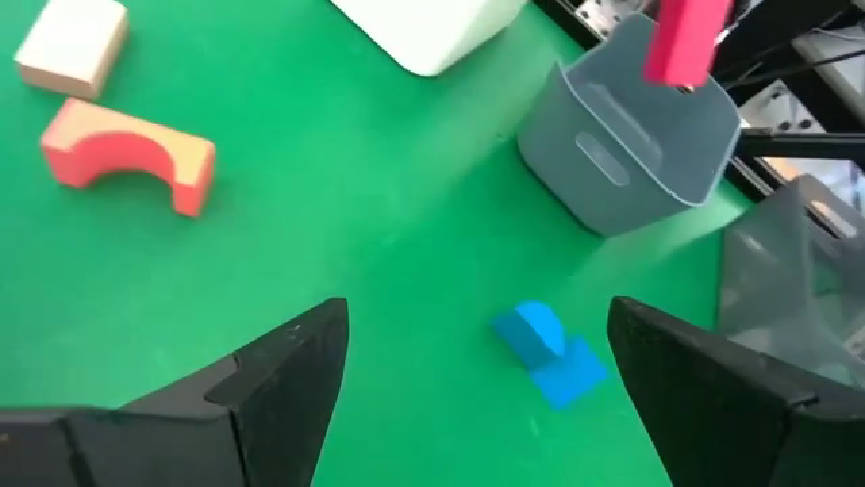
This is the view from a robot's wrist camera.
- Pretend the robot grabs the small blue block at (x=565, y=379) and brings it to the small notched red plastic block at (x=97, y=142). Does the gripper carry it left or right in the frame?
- Left.
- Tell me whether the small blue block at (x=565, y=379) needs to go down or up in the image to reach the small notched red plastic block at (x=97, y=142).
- Up.
